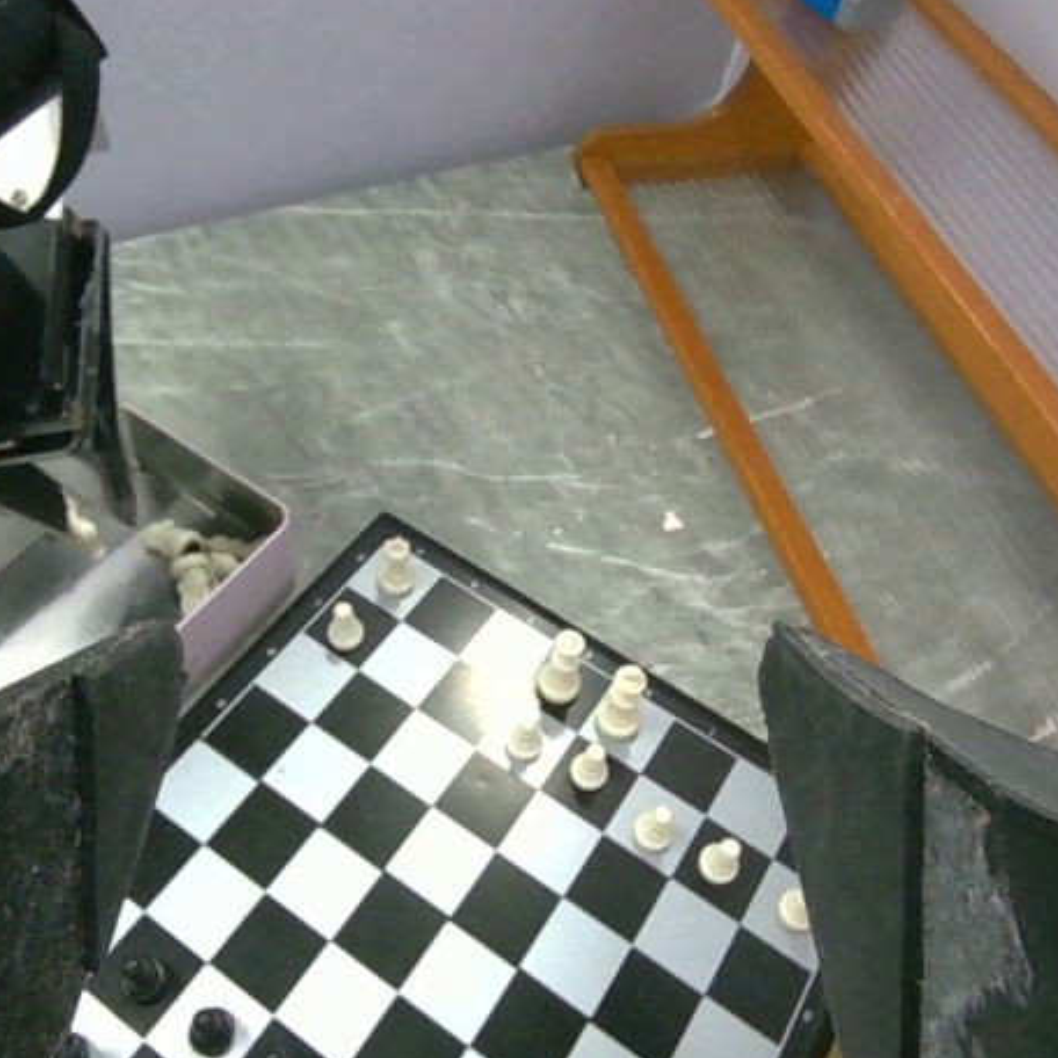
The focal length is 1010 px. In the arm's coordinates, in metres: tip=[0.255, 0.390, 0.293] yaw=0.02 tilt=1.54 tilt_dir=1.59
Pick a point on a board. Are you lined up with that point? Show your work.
Board: pixel (397, 896)
Going straight down, the gripper lands at: (412, 1042)
Offset right in the picture ≈ -0.008 m
Offset up in the picture ≈ 0.051 m
Picture right, in the arm's axes = (cos(yaw), sin(yaw)) = (cos(0.02), sin(0.02)) = (1.000, 0.020)
Picture up, in the arm's axes = (-sin(yaw), cos(yaw)) = (-0.020, 1.000)
Move = offset right · picture right + offset up · picture up = -0.008 · (1.000, 0.020) + 0.051 · (-0.020, 1.000) = (-0.009, 0.051) m
New position = tip + move = (0.255, 0.390) + (-0.009, 0.051) = (0.246, 0.441) m
Distance to move = √((-0.009)² + 0.051²) = 0.052 m
Lined up (within 0.02 m)? 0.052 ≥ 0.02, so no
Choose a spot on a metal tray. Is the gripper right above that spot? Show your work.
Metal tray: pixel (1, 595)
Going straight down, the gripper lands at: (412, 1042)
Offset right in the picture ≈ -0.201 m
Offset up in the picture ≈ 0.185 m
Picture right, in the arm's axes = (cos(yaw), sin(yaw)) = (cos(0.02), sin(0.02)) = (1.000, 0.020)
Picture up, in the arm's axes = (-sin(yaw), cos(yaw)) = (-0.020, 1.000)
Move = offset right · picture right + offset up · picture up = -0.201 · (1.000, 0.020) + 0.185 · (-0.020, 1.000) = (-0.205, 0.181) m
New position = tip + move = (0.255, 0.390) + (-0.205, 0.181) = (0.050, 0.571) m
Distance to move = √((-0.205)² + 0.181²) = 0.273 m
Lined up (within 0.02 m)? 0.273 ≥ 0.02, so no
